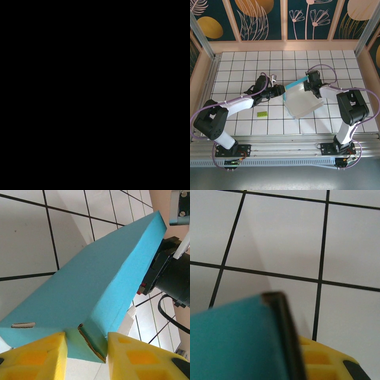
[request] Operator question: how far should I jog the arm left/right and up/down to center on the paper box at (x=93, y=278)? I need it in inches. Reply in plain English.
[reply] You'd go 0.2 inches right and 0.6 inches up.
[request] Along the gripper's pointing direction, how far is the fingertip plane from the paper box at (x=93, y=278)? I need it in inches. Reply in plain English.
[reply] 1.8 inches forward.
